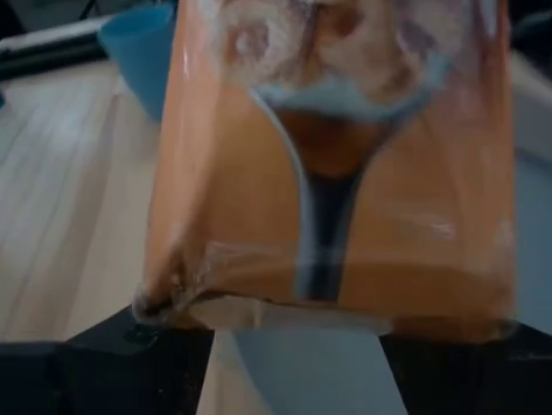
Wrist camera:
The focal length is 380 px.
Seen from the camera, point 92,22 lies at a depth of 67.3 centimeters.
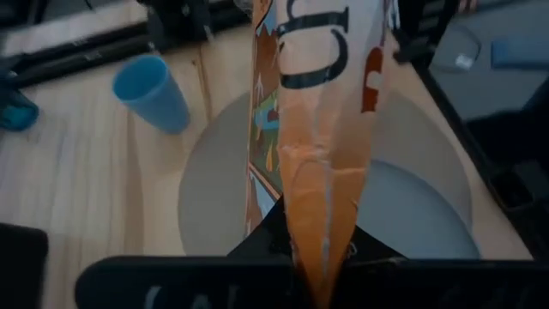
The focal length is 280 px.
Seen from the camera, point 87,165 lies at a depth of 43.6 centimeters.
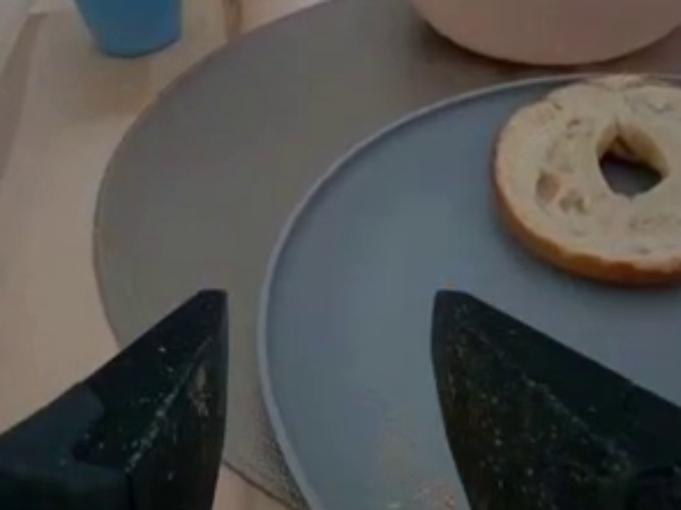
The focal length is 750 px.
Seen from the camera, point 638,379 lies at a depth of 23.6 centimeters.
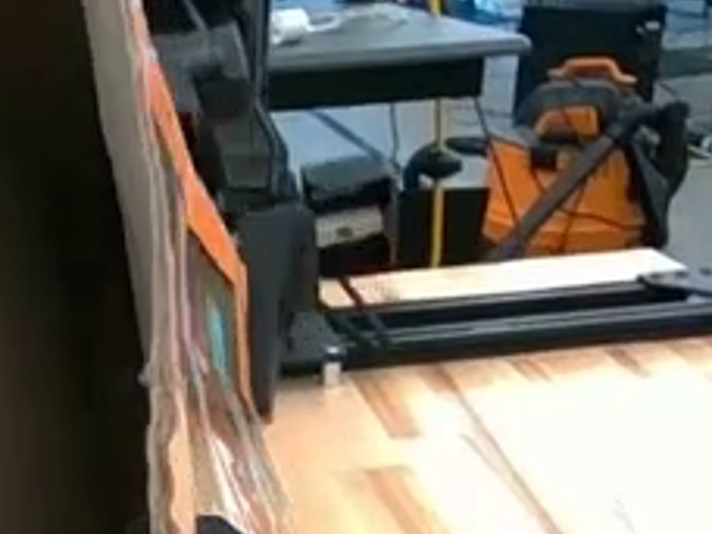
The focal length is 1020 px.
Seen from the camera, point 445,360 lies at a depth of 76.2 centimeters.
